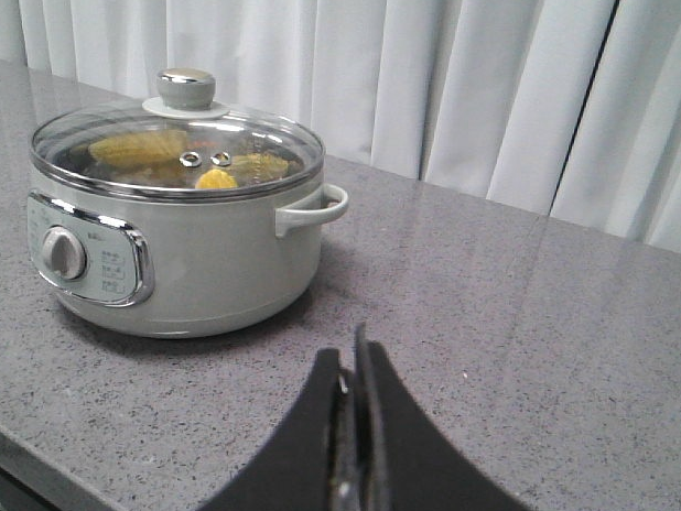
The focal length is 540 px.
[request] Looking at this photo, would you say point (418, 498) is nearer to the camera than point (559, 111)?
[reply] yep
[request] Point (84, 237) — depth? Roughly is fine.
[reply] 380 mm
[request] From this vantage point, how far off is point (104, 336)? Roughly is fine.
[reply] 446 mm
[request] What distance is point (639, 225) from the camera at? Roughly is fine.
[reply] 727 mm
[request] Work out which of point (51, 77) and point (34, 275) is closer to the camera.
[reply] point (34, 275)
